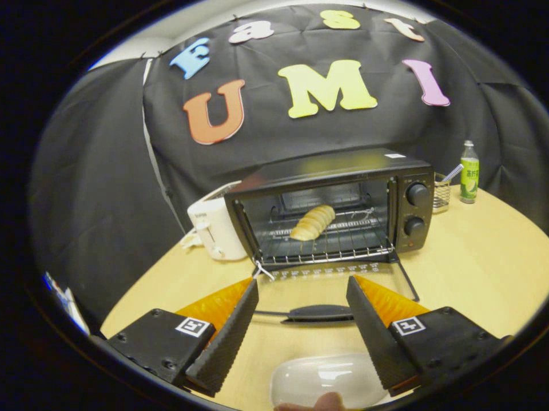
- Who's closer to the camera, the black toaster oven at (333, 200) or the white toaster at (215, 225)?
[a] the white toaster [b] the black toaster oven
- a
- Who's closer to the camera, the spot at (400, 178) or the spot at (231, 208)?
[a] the spot at (231, 208) [b] the spot at (400, 178)
- b
- Who's closer to the camera, the spot at (291, 351) or the spot at (382, 279)?
[a] the spot at (382, 279) [b] the spot at (291, 351)
- b
- Give me the depth of the spot at (180, 156).
[a] 77.9 cm [b] 35.7 cm [c] 52.7 cm
- a
- So how far away from us is the spot at (254, 153) in this picture?
[a] 70.3 cm [b] 35.9 cm
- a
- What distance separates the spot at (204, 158) from the camera?
[a] 76.0 cm [b] 38.4 cm
- a
- how far away is the white toaster at (215, 225) from the spot at (180, 156)
[a] 61.7 cm [b] 28.8 cm
- a
